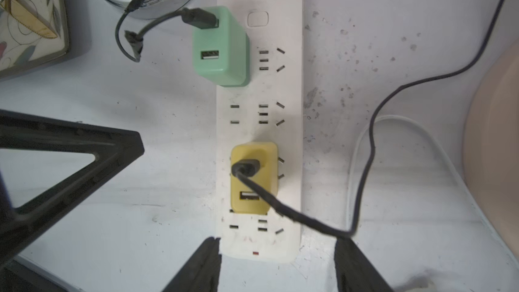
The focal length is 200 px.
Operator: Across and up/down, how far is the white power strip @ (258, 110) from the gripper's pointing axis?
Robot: left by 2.0 cm, up by 2.6 cm
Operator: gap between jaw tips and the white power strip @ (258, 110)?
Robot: approx 10.4 cm
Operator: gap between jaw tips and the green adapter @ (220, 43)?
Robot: approx 11.6 cm
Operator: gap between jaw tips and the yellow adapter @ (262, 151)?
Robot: approx 5.3 cm
